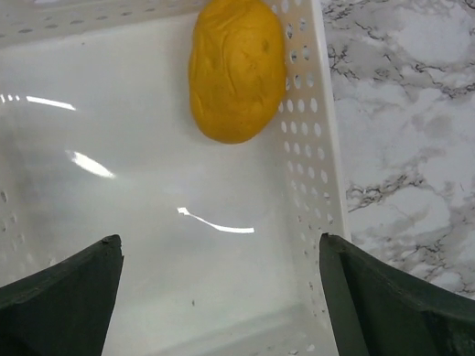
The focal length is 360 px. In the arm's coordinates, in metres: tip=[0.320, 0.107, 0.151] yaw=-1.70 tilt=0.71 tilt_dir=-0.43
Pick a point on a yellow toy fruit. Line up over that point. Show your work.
Yellow toy fruit: pixel (236, 65)
Spot straight below the gripper: (187, 192)
Offset right in the picture ≈ 0.026 m
Offset up in the picture ≈ 0.083 m
Picture right, in the arm's axes = (cos(yaw), sin(yaw)) = (cos(-1.70), sin(-1.70)) = (-0.129, -0.992)
Picture up, in the arm's axes = (-sin(yaw), cos(yaw)) = (0.992, -0.129)
Move = offset right × picture right + offset up × picture up = 0.026 × (-0.129, -0.992) + 0.083 × (0.992, -0.129) = (0.079, -0.036) m
New position = tip + move = (0.320, 0.107) + (0.079, -0.036) = (0.399, 0.071) m
Length of the move = √(0.079² + (-0.036)²) = 0.087 m
Lined up to begin with (within 0.02 m)? 0.087 ≥ 0.02, so no
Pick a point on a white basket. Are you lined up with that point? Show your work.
White basket: pixel (61, 81)
Spot straight below the gripper: (187, 192)
Offset right in the picture ≈ -0.080 m
Offset up in the picture ≈ 0.080 m
Picture right, in the arm's axes = (cos(yaw), sin(yaw)) = (cos(-1.70), sin(-1.70)) = (-0.129, -0.992)
Picture up, in the arm's axes = (-sin(yaw), cos(yaw)) = (0.992, -0.129)
Move = offset right × picture right + offset up × picture up = -0.080 × (-0.129, -0.992) + 0.080 × (0.992, -0.129) = (0.090, 0.069) m
New position = tip + move = (0.320, 0.107) + (0.090, 0.069) = (0.410, 0.176) m
Length of the move = √(0.090² + 0.069²) = 0.113 m
Lined up (within 0.02 m)? 0.113 ≥ 0.02, so no
